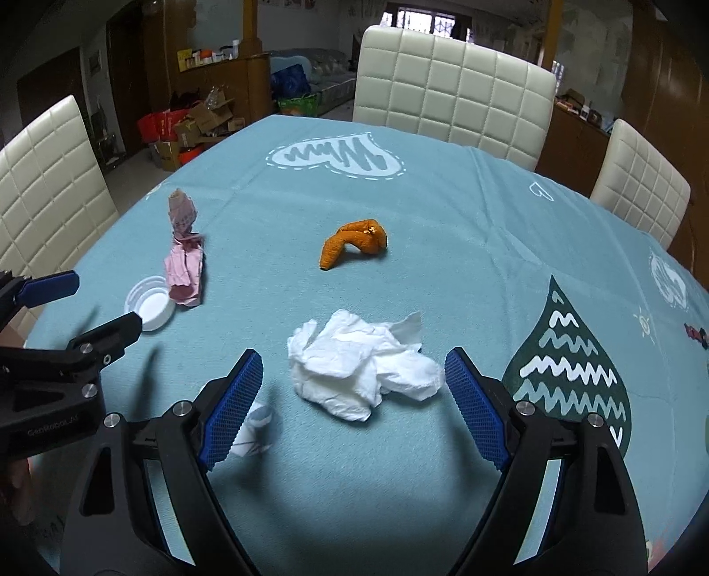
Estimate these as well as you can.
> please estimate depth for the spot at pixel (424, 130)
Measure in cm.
47.0cm.
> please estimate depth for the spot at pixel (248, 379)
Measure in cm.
9.9cm.
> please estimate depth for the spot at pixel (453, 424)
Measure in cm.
12.3cm.
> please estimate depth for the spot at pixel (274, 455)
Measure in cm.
10.9cm.
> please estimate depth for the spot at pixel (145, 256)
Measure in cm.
18.5cm.
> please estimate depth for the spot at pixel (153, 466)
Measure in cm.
9.1cm.
